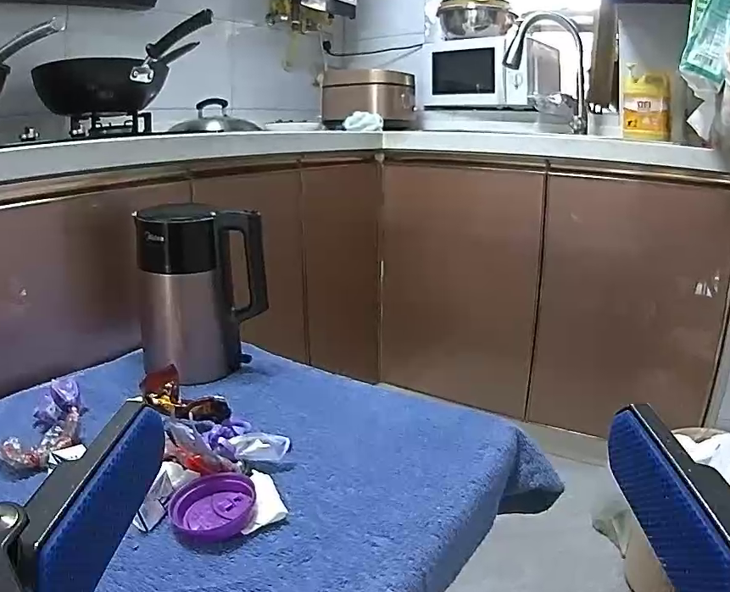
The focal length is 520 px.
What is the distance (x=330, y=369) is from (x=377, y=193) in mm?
469

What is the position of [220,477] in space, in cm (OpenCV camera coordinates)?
(-13.8, 17.5, 46.8)

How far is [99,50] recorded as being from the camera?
1.145 metres

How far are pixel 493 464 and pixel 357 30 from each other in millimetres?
1796

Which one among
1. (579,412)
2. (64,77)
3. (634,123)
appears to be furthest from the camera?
(634,123)

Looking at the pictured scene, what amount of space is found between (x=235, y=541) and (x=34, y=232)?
1.730 ft

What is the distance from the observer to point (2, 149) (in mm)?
577

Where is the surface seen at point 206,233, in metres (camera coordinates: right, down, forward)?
(-0.212, -0.081, 0.671)

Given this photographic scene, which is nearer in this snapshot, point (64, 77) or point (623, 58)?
point (64, 77)

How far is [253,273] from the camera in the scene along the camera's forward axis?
694 mm

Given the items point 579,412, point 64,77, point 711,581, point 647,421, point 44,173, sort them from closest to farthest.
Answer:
point 711,581 → point 647,421 → point 44,173 → point 64,77 → point 579,412

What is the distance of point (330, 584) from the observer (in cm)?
36.6

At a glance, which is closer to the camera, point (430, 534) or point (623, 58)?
point (430, 534)

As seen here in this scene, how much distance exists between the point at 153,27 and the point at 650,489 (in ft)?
5.127

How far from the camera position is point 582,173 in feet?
3.407

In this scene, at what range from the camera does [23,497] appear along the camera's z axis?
0.422 metres

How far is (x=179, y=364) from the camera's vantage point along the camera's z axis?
696 millimetres

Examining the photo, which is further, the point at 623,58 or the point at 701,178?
the point at 623,58

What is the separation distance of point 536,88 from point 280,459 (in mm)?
1416

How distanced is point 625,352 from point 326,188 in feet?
2.569

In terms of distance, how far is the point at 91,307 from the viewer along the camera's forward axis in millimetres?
746

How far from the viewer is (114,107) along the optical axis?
93.5 cm

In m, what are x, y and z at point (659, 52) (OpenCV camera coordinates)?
(0.881, -0.718, 1.256)
